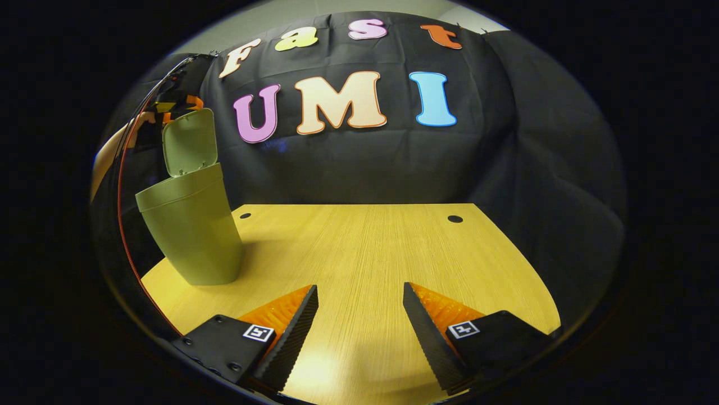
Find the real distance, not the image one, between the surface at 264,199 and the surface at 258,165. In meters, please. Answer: Looks like 0.183 m.
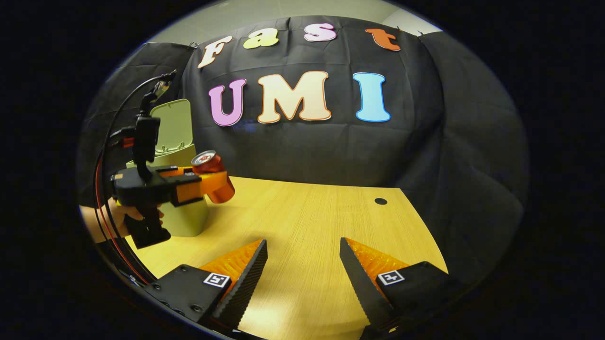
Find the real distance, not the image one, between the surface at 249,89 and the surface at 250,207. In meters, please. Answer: Looks like 0.635 m.
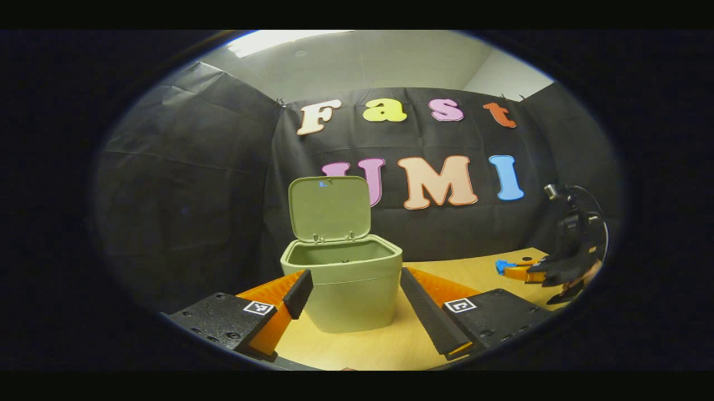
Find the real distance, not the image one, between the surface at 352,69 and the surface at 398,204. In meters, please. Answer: Looks like 2.026 m.
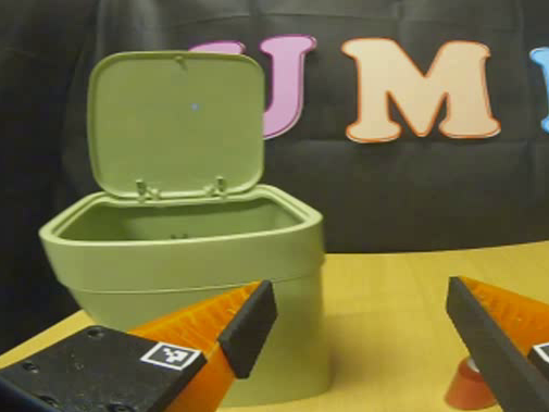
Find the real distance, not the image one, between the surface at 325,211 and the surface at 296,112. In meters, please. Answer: Looks like 0.273 m.
